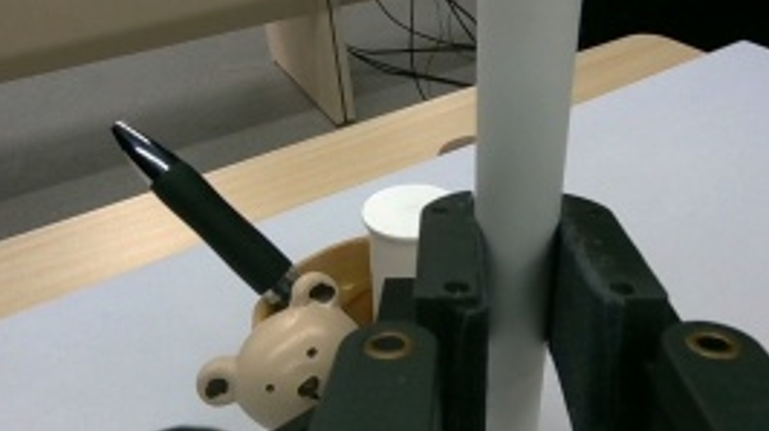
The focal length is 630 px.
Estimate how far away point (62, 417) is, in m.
0.232
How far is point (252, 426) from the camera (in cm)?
22.7
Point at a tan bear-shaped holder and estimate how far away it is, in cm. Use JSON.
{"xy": [281, 357], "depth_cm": 12.4}
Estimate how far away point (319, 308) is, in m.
0.131
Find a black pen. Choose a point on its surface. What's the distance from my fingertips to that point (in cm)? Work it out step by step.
Where the fingertips would meet: at (512, 244), depth ~ 11.4 cm
Black pen: at (200, 215), depth ~ 15.4 cm
Ahead = object depth - fingertip depth = 15.4 - 11.4 = 4.0 cm
Right of the fingertips ~ -7.3 cm
Down from the fingertips ~ -0.4 cm
Distance = sqrt(ahead**2 + right**2 + down**2) = sqrt(4.0**2 + (-7.3)**2 + (-0.4)**2) = 8.3 cm
